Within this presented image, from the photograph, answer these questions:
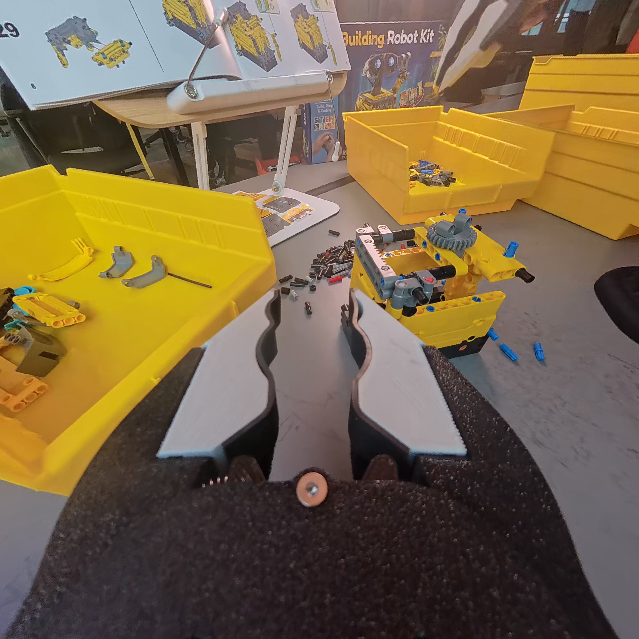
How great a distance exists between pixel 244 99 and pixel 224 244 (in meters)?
0.16

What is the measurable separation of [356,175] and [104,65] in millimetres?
409

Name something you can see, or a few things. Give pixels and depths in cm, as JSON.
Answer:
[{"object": "grey table", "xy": [566, 426], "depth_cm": 18.4}]

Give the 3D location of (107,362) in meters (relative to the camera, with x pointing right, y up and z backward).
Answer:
(-0.179, -0.037, -0.228)

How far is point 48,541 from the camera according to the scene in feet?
0.47

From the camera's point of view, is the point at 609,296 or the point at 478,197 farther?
the point at 478,197

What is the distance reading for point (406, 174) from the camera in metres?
0.34

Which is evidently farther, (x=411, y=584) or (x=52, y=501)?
(x=52, y=501)

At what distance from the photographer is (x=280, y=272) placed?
1.063 feet

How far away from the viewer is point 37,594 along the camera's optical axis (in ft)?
0.14

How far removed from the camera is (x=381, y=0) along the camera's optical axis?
51.2 cm

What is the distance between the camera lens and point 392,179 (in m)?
0.38

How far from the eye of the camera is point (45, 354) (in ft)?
0.72

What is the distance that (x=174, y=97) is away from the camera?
0.774 feet

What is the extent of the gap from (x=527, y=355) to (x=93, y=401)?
1.145 feet

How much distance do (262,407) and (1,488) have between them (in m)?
0.22

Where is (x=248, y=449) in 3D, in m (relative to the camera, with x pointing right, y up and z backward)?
(-0.018, -0.033, -0.068)
